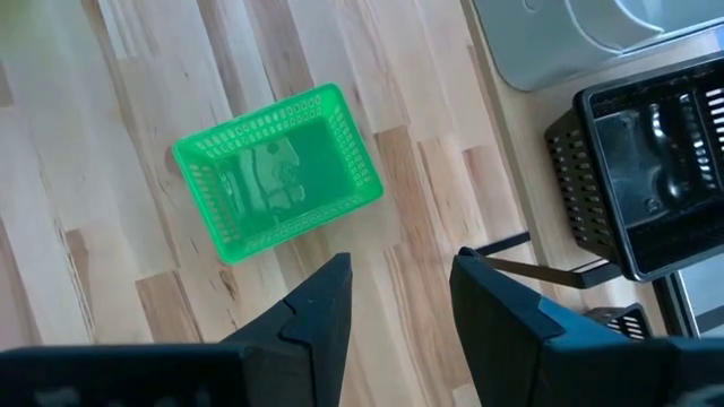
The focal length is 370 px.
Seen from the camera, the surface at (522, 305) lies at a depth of 7.2 centimeters.
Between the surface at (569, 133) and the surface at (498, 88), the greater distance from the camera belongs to the surface at (498, 88).
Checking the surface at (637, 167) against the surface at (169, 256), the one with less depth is the surface at (637, 167).
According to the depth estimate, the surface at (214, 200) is 33.9 centimeters from the camera.
